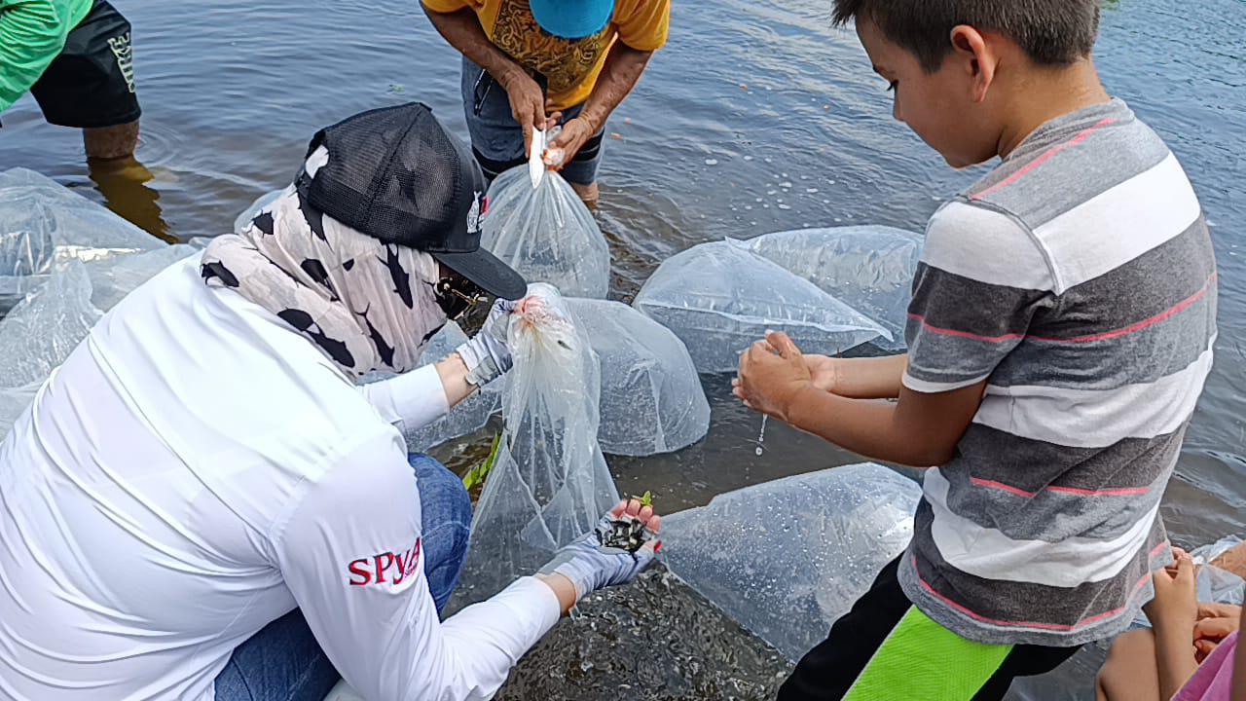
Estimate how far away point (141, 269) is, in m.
2.64
